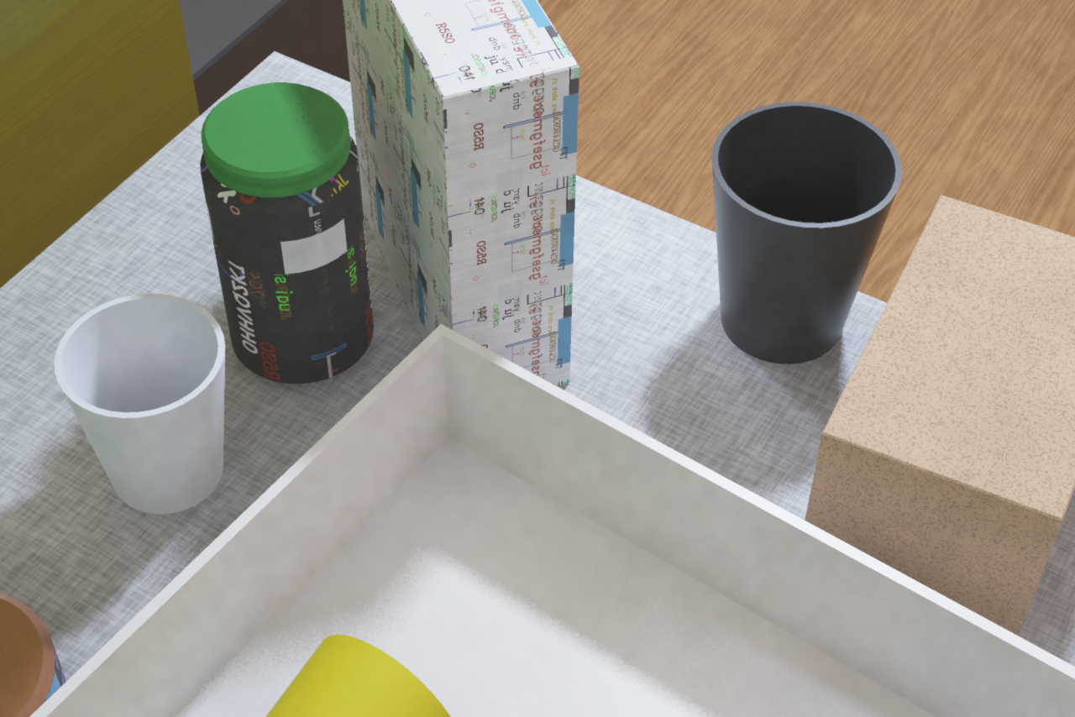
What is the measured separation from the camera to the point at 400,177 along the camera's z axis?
0.83 meters

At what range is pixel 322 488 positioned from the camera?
75.3 centimetres

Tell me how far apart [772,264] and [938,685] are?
0.21 meters

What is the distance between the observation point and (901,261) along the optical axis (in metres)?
2.24

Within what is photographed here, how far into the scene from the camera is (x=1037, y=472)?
70.9cm

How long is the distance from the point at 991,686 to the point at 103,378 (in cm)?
41.3

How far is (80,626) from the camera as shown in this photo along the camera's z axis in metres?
0.77

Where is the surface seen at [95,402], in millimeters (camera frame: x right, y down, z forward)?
(-202, 20, 798)

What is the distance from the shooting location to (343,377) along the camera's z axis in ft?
2.84

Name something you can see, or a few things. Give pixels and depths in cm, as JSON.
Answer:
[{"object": "box", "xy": [471, 167], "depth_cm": 73.6}]

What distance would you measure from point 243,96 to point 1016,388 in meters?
0.37

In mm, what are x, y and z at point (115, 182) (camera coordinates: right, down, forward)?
(-265, -111, 1095)

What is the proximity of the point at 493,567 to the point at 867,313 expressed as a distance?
0.25 meters

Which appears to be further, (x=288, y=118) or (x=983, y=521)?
(x=288, y=118)

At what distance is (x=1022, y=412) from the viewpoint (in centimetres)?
73.1

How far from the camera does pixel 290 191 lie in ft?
2.51

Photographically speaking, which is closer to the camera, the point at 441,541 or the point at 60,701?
the point at 60,701

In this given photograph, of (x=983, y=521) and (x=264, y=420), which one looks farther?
(x=264, y=420)
